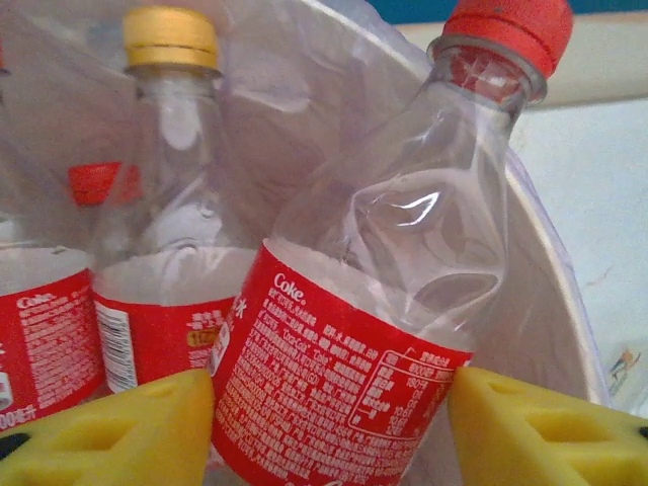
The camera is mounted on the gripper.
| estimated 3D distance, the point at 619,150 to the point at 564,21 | 539 mm. |
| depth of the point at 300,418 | 81 mm. |
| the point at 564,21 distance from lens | 94 mm. |
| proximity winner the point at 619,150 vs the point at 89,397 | The point at 89,397. |
